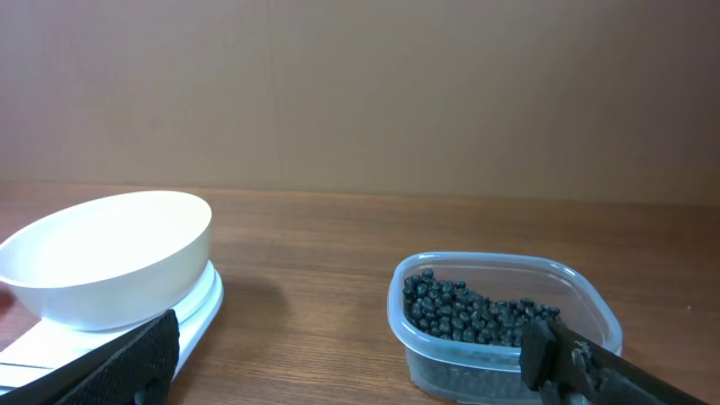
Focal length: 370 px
Right now, the white scale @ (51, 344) is 14 inches from the gripper tips.
Measured sideways from the fingers, the position of the white bowl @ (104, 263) is 10 inches to the left.
The fingertips would come level with the white bowl after a forward move of 9 inches.
